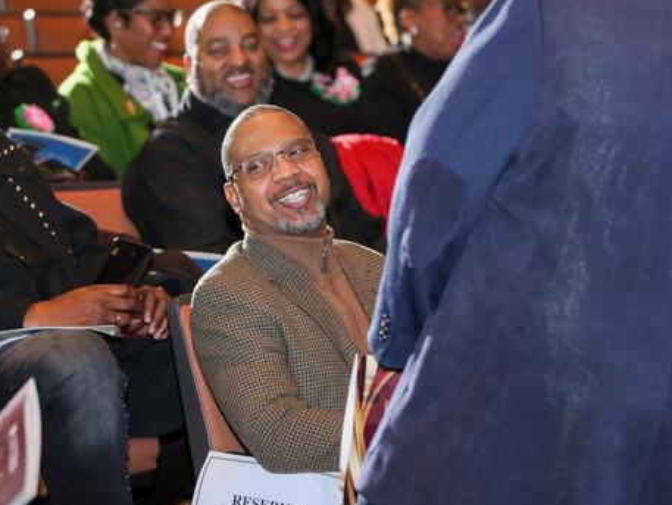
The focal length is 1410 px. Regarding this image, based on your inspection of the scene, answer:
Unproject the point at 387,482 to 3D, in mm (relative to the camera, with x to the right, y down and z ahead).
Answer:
(78, 347, 2139)

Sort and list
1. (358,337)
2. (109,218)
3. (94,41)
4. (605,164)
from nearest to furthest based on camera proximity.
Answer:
(605,164)
(358,337)
(109,218)
(94,41)

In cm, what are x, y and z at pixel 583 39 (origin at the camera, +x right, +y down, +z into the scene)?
(36, -31, 205)

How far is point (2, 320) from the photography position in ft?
11.0

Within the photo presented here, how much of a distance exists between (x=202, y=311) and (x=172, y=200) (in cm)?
127

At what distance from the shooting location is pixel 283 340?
119 inches

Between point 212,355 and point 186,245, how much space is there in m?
1.30

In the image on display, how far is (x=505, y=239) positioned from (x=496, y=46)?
28 cm

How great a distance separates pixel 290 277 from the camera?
124 inches

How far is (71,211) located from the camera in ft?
13.1

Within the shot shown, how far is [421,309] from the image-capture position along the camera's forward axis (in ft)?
7.13

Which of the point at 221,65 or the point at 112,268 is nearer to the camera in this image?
the point at 112,268

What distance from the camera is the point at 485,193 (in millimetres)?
2064

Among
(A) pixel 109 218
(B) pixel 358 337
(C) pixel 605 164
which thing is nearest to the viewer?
(C) pixel 605 164

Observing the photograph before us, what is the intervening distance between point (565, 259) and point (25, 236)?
209cm

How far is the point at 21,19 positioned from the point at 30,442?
5.49m

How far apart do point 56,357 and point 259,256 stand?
506mm

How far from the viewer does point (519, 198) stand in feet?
6.79

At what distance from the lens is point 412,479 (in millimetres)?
2116

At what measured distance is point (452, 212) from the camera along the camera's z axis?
6.73ft

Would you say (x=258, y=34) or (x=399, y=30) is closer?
(x=258, y=34)

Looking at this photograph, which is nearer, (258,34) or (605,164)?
(605,164)

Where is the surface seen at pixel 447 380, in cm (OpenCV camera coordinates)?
(17, 19, 209)
